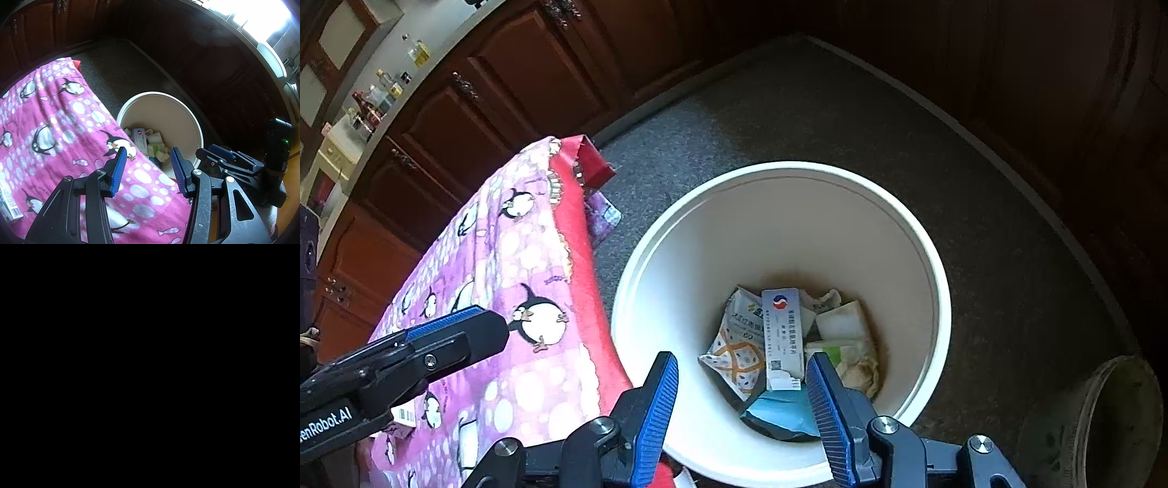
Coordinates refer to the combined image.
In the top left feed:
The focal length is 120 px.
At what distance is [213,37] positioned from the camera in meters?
0.56

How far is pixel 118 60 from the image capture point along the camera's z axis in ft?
3.32

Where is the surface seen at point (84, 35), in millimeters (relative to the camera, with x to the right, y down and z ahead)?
(-623, -848, 751)

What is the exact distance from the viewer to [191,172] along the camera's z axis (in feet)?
0.25

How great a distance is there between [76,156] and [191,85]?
101.8cm

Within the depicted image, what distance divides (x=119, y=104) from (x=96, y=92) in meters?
0.21

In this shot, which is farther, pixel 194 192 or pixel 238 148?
pixel 238 148

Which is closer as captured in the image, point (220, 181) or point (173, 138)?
point (220, 181)

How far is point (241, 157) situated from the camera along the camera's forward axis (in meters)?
0.15

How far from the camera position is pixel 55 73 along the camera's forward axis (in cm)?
17.0

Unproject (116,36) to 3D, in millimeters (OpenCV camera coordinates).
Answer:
(-370, -992, 1017)

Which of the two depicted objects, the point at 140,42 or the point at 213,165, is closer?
the point at 213,165

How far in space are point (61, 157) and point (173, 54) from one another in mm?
1072

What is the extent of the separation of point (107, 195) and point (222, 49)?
932 mm

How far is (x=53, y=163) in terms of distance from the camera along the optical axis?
0.12 m

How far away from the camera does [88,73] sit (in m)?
0.84

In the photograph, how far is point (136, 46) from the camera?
1.13 metres

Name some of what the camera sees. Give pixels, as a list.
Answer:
- small carton (9,202)
